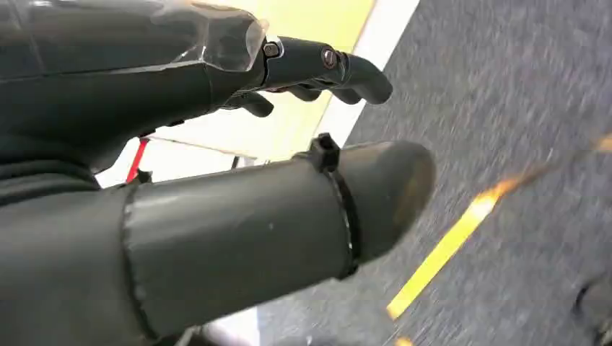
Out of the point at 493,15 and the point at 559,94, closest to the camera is the point at 559,94.
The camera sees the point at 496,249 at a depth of 446 millimeters.
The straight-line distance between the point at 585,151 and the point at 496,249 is 171 millimeters.
